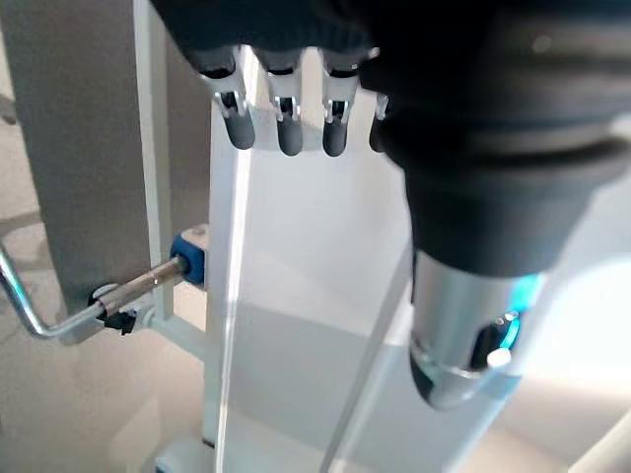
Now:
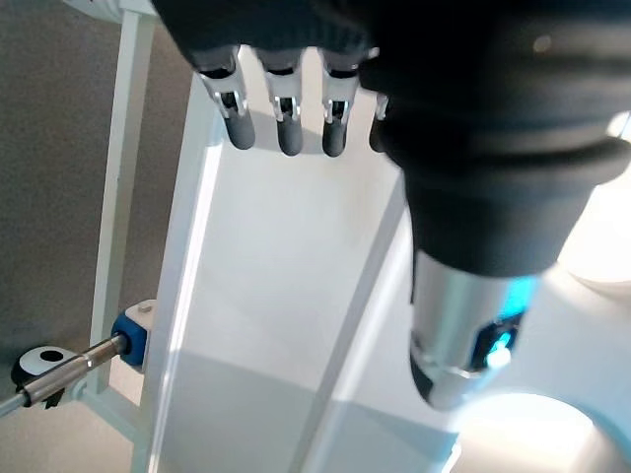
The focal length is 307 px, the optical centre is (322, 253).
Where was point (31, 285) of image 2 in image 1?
[89, 229]
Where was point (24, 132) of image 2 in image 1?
[55, 74]
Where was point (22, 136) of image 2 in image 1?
[54, 79]
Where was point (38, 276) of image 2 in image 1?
[95, 220]
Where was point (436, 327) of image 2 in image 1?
on the gripper
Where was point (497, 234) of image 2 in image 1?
on the gripper
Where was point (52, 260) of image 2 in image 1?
[104, 205]
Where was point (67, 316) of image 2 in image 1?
[126, 258]
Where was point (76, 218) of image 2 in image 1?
[118, 162]
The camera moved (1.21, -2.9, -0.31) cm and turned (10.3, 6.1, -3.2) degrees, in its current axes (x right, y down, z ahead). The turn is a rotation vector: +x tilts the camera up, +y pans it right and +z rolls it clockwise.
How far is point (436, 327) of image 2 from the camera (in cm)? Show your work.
Match in image 1: it moves with the camera, so can't triangulate
Estimated depth ~ 7.6 cm
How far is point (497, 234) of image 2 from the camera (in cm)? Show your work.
Match in image 1: it moves with the camera, so can't triangulate
Estimated depth ~ 5.8 cm
